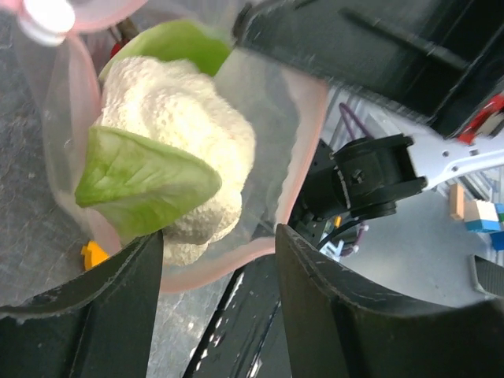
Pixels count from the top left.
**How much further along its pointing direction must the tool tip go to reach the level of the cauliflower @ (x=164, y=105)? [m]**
Looks like 0.035 meters.

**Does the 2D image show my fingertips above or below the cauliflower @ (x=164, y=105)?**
In the 2D image, the fingertips are below the cauliflower @ (x=164, y=105).

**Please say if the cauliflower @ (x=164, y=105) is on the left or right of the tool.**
Going by the photo, left.

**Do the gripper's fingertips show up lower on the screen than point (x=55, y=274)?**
No.

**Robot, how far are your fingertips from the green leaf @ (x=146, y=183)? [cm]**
About 4.0 centimeters from the green leaf @ (x=146, y=183).

